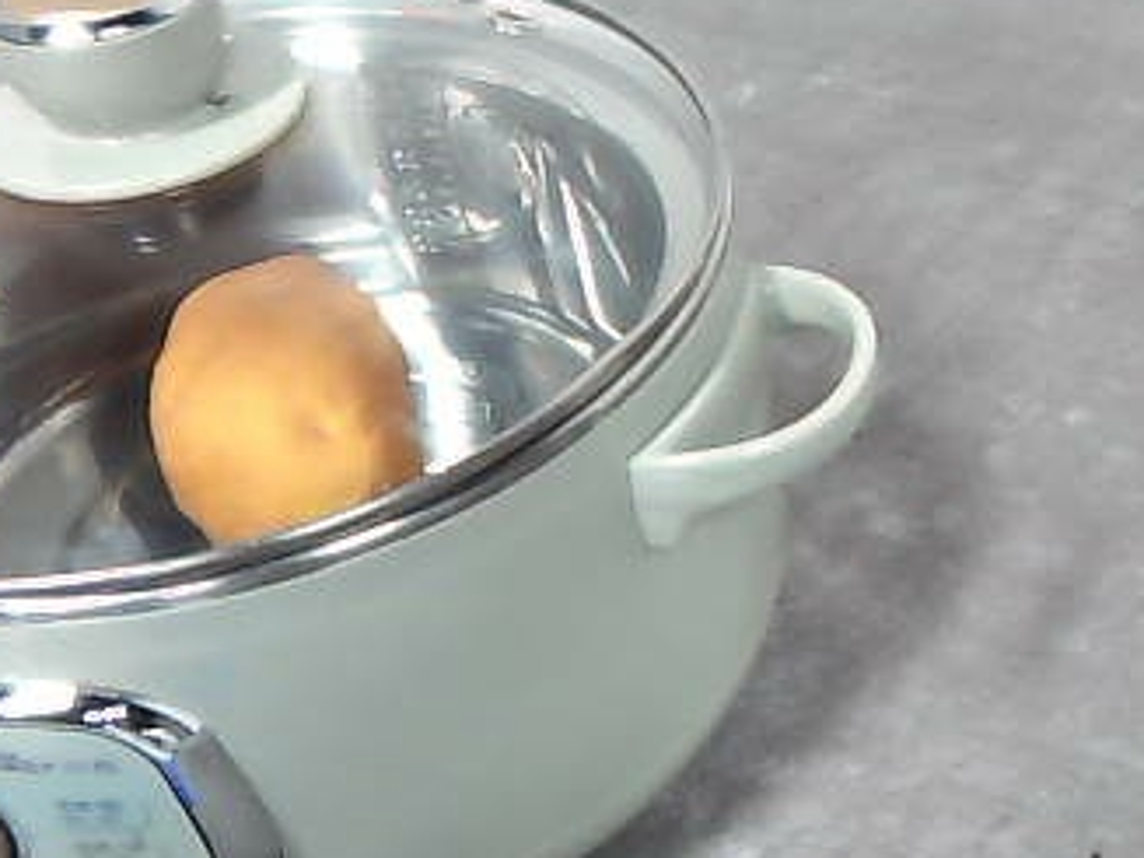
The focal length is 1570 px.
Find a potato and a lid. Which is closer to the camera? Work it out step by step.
Potato: at (288, 397), depth ≈ 36.4 cm
Lid: at (498, 173), depth ≈ 42.0 cm
Comparison: 36.4 < 42.0
Closer to the camera: potato
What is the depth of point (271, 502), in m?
0.366
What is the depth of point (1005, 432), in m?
0.493
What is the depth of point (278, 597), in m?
0.279
